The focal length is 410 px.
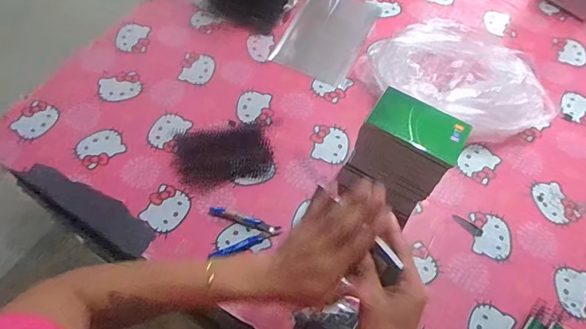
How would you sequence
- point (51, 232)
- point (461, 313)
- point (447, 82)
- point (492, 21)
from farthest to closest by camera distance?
point (51, 232)
point (492, 21)
point (447, 82)
point (461, 313)

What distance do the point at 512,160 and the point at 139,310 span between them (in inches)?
27.46

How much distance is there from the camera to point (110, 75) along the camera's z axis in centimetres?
83.9

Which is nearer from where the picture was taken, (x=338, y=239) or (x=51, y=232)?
(x=338, y=239)

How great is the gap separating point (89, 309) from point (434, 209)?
55.7cm

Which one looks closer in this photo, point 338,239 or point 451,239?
point 338,239

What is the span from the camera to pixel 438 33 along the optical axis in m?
0.808

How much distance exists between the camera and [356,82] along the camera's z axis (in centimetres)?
85.9

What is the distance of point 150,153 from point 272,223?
26.4cm

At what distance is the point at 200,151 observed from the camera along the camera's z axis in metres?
0.760

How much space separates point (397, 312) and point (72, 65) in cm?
79.9

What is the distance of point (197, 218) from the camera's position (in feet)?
2.308

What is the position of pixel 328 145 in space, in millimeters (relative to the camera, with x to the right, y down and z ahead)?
(67, -36, 784)

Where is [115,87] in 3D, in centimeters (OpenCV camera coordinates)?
(-35.6, -15.5, 82.3)

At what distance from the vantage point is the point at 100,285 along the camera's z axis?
0.431 m

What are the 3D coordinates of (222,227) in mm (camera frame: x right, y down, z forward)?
(-119, 107, 696)

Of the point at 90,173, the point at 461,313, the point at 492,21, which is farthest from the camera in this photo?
the point at 492,21

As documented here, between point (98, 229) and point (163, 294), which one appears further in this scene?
point (98, 229)

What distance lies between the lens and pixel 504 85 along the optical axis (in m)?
0.720

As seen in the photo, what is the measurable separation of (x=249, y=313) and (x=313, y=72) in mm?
611

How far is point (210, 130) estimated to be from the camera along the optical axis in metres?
0.785

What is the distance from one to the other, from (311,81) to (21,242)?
1.453m

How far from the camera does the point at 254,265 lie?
1.546 ft
